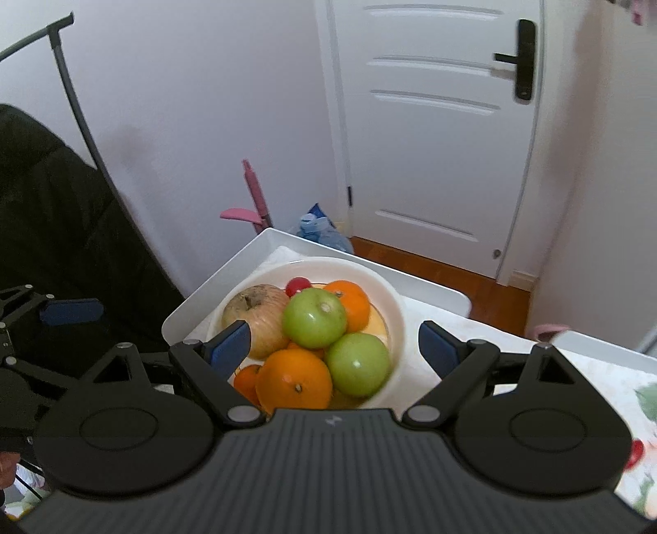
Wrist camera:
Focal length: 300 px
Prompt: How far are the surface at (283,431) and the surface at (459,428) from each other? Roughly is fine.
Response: about 3 cm

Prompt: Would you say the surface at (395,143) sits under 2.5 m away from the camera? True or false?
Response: true

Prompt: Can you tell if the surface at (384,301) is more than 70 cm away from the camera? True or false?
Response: false

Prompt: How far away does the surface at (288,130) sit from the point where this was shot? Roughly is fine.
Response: about 105 cm

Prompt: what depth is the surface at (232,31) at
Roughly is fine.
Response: about 68 cm

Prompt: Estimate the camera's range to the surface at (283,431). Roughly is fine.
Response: about 5 cm

